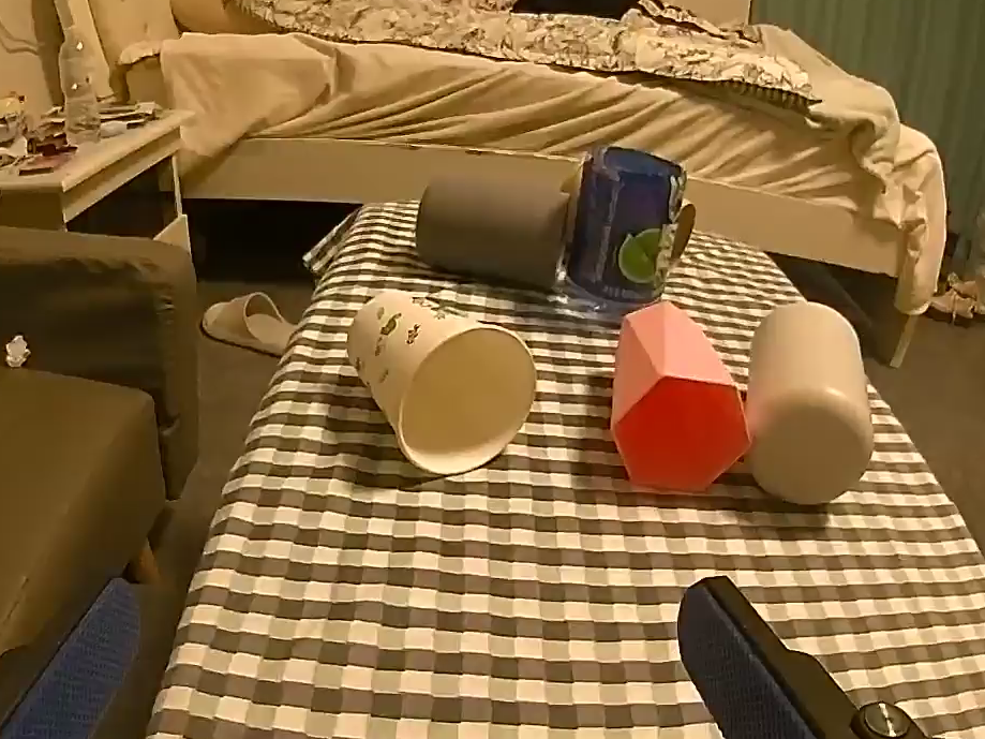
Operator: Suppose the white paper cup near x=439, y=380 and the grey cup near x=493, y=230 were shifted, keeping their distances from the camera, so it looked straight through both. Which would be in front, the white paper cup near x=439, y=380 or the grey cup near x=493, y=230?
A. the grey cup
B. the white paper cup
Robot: B. the white paper cup
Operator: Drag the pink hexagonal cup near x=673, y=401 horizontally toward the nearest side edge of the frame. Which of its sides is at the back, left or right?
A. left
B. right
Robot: A. left
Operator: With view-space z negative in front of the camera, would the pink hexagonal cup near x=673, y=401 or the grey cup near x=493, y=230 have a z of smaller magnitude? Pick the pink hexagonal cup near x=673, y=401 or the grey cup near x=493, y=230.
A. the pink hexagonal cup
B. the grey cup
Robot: A. the pink hexagonal cup
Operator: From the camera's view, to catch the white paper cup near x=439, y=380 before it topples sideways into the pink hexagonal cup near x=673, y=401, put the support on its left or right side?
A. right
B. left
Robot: A. right
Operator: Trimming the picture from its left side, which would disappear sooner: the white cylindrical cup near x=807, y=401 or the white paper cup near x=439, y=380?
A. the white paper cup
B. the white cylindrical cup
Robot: A. the white paper cup
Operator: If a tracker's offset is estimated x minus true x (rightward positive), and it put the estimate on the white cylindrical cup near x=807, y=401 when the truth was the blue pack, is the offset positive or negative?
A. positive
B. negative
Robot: A. positive
